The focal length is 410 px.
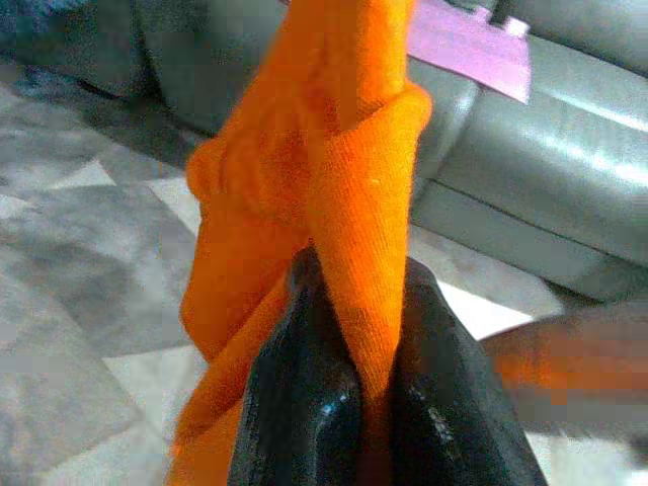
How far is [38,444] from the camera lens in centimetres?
68.5

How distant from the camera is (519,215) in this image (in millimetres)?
929

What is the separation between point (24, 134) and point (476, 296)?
121.1 centimetres

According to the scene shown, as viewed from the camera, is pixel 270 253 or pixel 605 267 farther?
pixel 605 267

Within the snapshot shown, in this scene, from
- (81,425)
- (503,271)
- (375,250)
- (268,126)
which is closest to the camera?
(375,250)

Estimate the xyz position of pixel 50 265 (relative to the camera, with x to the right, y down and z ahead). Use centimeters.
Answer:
(-58.3, 4.9, 86.2)

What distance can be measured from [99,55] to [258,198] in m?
1.123

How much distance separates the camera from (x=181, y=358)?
2.669 feet

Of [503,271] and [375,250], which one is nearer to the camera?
[375,250]

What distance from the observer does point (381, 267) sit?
0.198 feet

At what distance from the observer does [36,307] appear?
81.5cm

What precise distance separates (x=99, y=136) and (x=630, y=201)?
1.261 meters

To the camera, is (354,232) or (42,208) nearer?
(354,232)

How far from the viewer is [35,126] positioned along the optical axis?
1050 millimetres

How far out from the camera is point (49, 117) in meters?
1.074

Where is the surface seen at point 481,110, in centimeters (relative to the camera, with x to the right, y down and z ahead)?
(30.8, -26.2, 81.1)

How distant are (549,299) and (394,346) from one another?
1.211 m

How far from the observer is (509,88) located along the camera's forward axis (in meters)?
0.827

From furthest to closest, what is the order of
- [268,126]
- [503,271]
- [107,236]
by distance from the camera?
[503,271]
[107,236]
[268,126]

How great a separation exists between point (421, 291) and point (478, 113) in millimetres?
840

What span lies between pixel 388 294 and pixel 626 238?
105.7 centimetres

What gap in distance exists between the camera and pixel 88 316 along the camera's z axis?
0.824m

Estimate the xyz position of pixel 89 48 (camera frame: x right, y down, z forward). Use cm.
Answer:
(-57.4, -47.3, 99.1)
